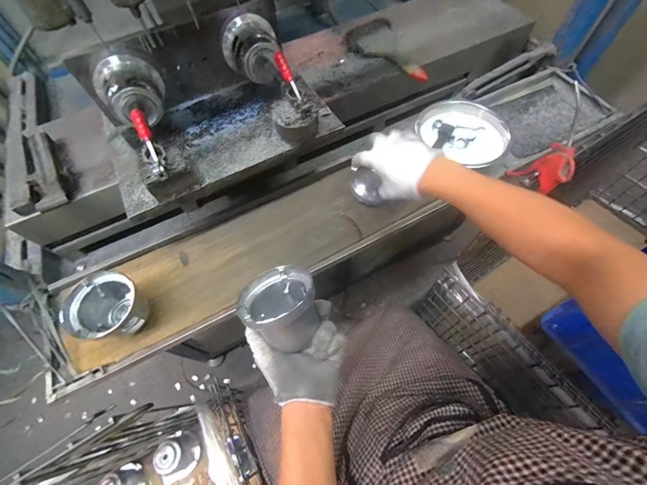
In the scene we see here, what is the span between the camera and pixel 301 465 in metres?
0.31

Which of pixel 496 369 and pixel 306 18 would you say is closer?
pixel 496 369

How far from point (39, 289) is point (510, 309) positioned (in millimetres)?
1252

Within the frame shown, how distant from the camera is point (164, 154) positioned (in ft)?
1.23

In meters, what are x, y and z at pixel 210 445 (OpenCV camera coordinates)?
(-0.207, 0.370, 0.532)

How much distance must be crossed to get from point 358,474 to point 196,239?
443 mm

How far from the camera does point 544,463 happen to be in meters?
0.21

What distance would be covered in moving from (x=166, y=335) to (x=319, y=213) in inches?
12.65

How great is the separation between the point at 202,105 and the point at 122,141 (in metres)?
0.14

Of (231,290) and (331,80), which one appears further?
(331,80)

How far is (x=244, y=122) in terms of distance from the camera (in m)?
0.49

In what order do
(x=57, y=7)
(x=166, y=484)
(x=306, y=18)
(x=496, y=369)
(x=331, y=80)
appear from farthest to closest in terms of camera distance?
(x=306, y=18) > (x=496, y=369) > (x=166, y=484) > (x=331, y=80) > (x=57, y=7)

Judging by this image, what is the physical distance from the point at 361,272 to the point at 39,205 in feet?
3.01

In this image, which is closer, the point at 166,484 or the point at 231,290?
the point at 231,290

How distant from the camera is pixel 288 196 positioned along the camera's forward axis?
0.56 meters

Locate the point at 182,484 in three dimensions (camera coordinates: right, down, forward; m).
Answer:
(-0.321, 0.551, 0.665)

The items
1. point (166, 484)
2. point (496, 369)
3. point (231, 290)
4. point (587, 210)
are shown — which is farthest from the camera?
point (587, 210)

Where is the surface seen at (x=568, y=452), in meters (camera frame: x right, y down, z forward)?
(0.181, 0.155, 0.216)

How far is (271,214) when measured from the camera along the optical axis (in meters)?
0.54

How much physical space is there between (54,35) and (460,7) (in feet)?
3.66

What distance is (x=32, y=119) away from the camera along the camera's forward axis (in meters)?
0.74

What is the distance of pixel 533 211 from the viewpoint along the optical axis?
13.15 inches

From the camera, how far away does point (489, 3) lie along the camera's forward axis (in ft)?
2.43
